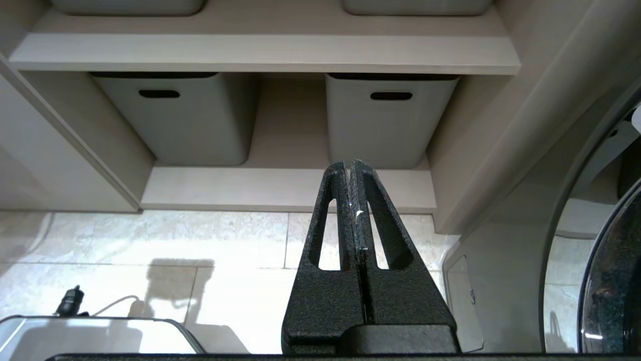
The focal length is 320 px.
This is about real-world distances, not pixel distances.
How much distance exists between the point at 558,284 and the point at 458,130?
13.50 inches

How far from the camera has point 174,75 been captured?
542 mm

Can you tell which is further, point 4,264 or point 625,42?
point 4,264

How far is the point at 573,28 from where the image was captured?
0.321 m

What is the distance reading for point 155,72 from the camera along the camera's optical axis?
21.23 inches

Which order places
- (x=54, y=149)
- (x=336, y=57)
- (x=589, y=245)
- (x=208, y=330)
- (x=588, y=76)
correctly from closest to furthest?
(x=589, y=245) < (x=588, y=76) < (x=336, y=57) < (x=54, y=149) < (x=208, y=330)

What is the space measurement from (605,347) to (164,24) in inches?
25.34

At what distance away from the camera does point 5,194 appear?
0.679 metres

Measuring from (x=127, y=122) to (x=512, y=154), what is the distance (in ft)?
2.381

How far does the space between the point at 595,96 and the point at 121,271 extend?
0.845 metres

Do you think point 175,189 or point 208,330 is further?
point 175,189

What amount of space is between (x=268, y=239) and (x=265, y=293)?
11.8 cm

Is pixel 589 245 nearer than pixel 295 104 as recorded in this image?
Yes

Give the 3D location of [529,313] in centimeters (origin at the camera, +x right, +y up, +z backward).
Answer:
(25.0, -15.7, -38.4)

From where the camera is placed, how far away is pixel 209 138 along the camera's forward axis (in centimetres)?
69.0

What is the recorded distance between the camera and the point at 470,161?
558 millimetres

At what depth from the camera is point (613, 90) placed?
0.938 ft

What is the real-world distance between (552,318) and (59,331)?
1.957 feet

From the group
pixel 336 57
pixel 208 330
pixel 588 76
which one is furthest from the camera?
pixel 208 330

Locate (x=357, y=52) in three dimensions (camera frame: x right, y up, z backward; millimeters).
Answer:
(47, 175, -428)

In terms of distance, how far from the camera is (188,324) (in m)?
0.636

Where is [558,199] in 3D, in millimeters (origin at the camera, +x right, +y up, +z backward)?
(251, -17, -337)

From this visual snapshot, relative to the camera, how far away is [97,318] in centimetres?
43.1
